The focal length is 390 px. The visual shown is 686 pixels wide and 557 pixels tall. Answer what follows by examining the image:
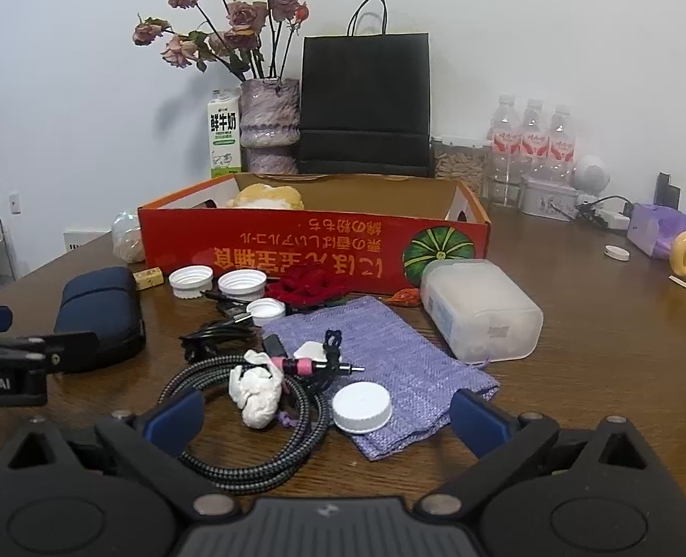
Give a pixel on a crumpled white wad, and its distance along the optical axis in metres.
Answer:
(257, 392), 0.185 metres

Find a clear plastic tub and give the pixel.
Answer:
(481, 308)

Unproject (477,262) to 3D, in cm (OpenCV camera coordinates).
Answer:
(10.7, -1.3, 29.7)

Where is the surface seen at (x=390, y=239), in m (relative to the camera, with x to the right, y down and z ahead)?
(0.039, -0.032, 0.314)

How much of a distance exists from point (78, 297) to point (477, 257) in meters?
0.333

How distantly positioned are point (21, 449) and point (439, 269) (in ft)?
0.912

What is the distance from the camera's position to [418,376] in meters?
0.221

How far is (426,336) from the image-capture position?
0.276 metres

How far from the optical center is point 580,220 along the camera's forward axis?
0.658 meters

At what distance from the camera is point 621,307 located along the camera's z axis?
32.1 centimetres

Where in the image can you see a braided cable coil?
(244,449)

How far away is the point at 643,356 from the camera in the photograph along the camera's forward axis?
243 mm

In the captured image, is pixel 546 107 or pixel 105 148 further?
pixel 105 148

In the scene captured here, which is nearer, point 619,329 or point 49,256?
point 619,329

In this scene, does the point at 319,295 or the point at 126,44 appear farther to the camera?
the point at 126,44

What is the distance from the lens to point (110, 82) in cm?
91.1

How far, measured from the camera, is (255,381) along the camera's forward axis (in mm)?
188

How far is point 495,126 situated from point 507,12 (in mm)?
271

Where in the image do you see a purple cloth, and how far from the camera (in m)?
(382, 355), 0.246 m

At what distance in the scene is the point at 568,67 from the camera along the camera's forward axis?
636 millimetres

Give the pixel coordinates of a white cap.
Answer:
(361, 409)

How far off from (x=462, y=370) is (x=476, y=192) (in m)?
0.565
